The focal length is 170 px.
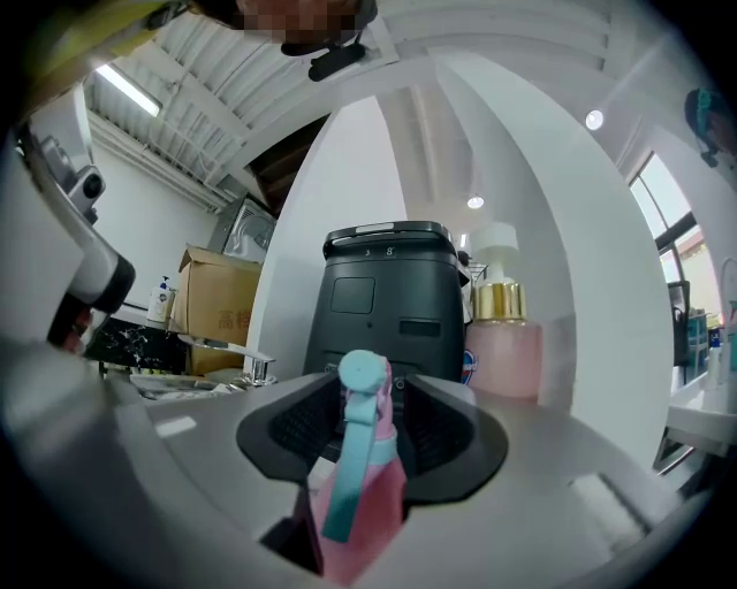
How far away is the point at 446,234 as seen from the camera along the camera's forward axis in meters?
0.50

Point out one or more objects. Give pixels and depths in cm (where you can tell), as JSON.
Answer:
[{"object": "bottle", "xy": [357, 489]}, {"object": "black machine", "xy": [386, 300], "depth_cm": 51.8}]

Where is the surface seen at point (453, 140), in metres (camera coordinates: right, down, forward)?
(2.142, -3.877, 3.381)

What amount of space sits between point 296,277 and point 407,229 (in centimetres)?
51.9

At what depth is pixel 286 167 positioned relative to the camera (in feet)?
5.39

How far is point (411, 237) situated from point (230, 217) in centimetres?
157.0

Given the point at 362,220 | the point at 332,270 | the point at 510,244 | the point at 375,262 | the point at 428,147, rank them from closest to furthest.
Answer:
the point at 510,244, the point at 375,262, the point at 332,270, the point at 362,220, the point at 428,147

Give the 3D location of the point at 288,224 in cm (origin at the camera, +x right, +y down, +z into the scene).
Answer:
(-35.7, -29.1, 69.4)

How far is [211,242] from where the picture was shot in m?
1.26

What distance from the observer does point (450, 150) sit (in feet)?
11.97

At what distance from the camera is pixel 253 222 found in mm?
1314

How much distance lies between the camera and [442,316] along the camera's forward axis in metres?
0.47

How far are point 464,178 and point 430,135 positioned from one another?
5.506 feet

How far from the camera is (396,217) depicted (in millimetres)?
2383

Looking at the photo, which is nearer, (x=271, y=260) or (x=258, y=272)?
(x=271, y=260)

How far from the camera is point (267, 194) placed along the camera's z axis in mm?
1911

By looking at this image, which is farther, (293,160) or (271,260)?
(293,160)

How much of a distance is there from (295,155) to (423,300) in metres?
2.03
